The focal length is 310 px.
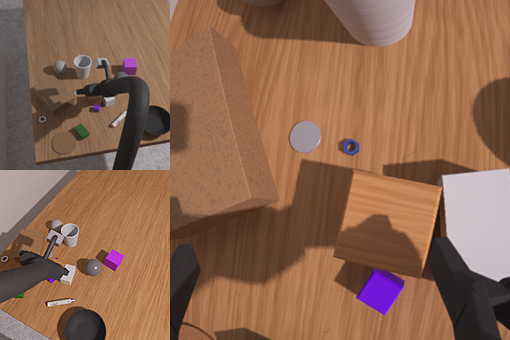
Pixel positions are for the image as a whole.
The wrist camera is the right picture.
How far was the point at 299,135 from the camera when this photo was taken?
0.712 feet

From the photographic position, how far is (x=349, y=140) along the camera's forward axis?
0.670ft

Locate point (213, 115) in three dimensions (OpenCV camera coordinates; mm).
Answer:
(-85, -37, 192)

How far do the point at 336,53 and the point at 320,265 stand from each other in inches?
6.11

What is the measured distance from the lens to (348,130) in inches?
8.29

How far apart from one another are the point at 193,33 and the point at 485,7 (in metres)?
0.269

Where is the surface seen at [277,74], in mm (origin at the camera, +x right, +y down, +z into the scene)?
(-49, -75, 231)

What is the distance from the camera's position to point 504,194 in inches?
5.74

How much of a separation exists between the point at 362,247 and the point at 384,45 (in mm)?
144

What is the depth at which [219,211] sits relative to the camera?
0.603ft

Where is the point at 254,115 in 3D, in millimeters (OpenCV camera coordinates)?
(-67, -43, 231)

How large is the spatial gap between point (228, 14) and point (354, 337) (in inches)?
11.73

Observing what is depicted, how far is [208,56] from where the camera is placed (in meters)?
0.201

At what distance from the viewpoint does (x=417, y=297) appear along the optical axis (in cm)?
18.4

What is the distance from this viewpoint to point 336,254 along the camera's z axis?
154 millimetres

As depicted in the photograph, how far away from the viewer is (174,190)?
193 mm
